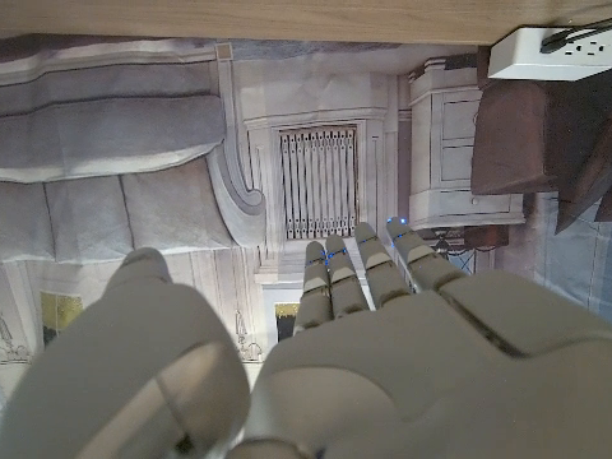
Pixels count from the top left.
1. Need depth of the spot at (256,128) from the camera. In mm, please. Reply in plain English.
Somewhere near 512 mm.
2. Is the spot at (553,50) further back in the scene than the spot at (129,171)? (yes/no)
No.
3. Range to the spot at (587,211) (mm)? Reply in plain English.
503 mm.
